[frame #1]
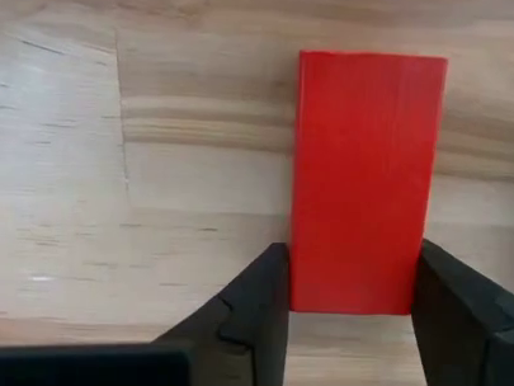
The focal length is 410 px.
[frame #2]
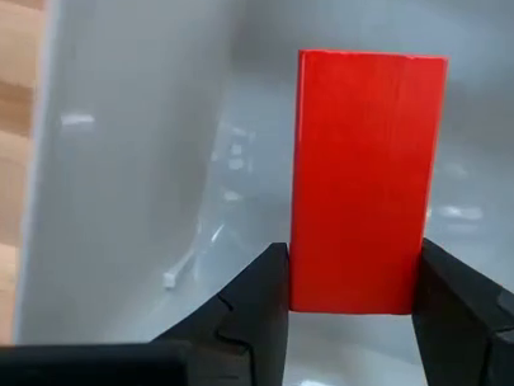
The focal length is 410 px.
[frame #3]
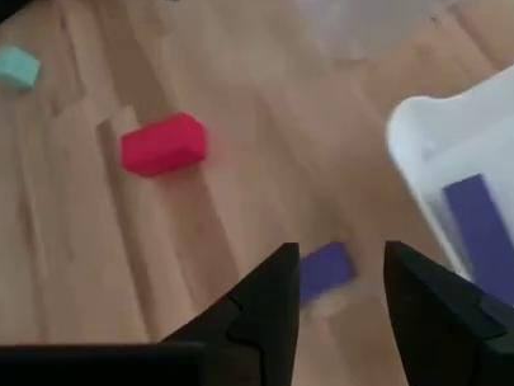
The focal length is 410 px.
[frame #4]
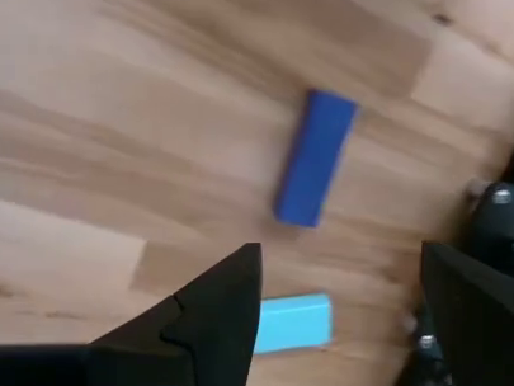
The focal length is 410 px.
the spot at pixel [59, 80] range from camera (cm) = 21
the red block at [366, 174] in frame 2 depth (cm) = 9
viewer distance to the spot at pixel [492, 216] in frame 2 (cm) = 14
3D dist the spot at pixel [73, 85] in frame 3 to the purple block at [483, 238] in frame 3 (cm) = 40
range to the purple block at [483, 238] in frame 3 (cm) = 22
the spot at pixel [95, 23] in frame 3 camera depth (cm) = 45
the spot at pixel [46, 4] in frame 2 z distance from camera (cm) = 14
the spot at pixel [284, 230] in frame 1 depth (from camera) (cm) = 11
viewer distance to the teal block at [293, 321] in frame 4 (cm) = 26
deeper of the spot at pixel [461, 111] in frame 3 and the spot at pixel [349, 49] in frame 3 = spot at pixel [349, 49] in frame 3
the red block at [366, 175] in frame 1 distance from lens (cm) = 9
